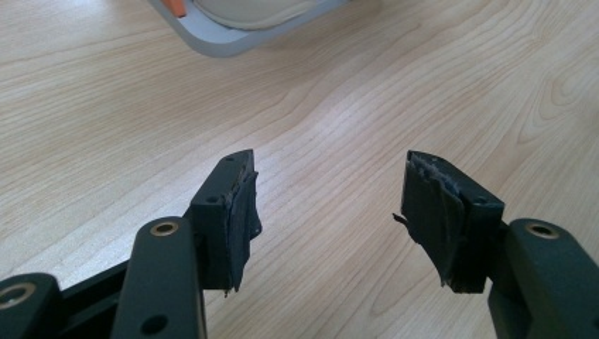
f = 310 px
Q: If I drew a straight line from the spot at x=332, y=254 to the spot at x=274, y=270, how long would it be? Use cm. Format: JSON
A: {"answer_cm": 3}
Q: In terms of depth, which comes first from the camera: the spot at x=392, y=143 or the spot at x=332, y=254? Format: JSON
A: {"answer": "spot at x=332, y=254"}
Q: Say whether the spot at x=274, y=270 is located less than 24 cm from the camera that shot this. Format: JSON
A: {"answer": true}
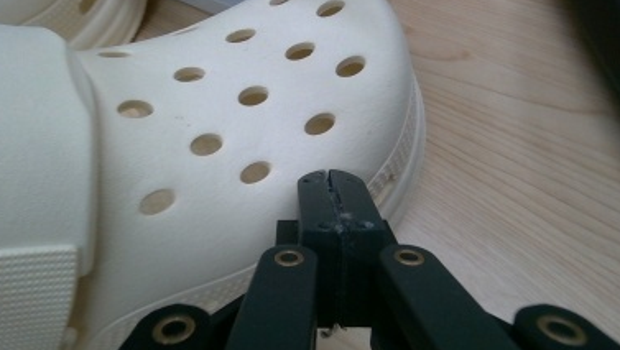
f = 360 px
Q: If I drew a straight line from the spot at x=421, y=189 to the spot at x=614, y=184, how long would it be? Use cm. Format: JSON
A: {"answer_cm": 8}
Q: In terms of depth, which comes first from the camera: the spot at x=111, y=22 or the spot at x=421, y=189? Format: JSON
A: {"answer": "spot at x=421, y=189"}
Q: Say whether the spot at x=458, y=45 is located less than 30 cm from the camera that shot this. Format: JSON
A: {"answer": true}
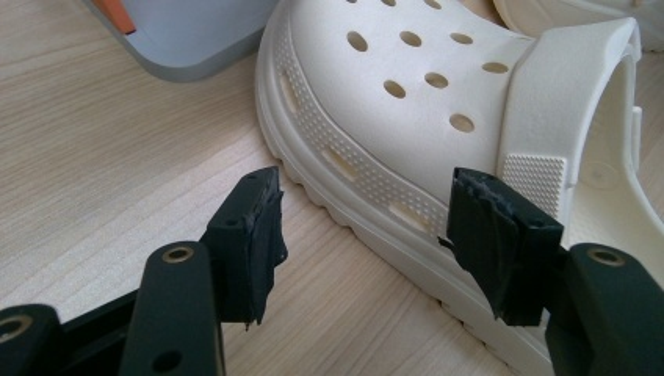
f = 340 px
Q: If I drew a straight line from the spot at x=464, y=32 to the spot at x=492, y=337, how long would it be? Use cm. Format: JSON
A: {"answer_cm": 14}
Q: In terms of depth, which comes first from the camera: the spot at x=409, y=278 or the spot at x=473, y=115? Format: JSON
A: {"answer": "spot at x=473, y=115"}
Q: Say whether the spot at x=464, y=32 is located less than 7 cm from the camera that shot this. Format: JSON
A: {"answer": false}
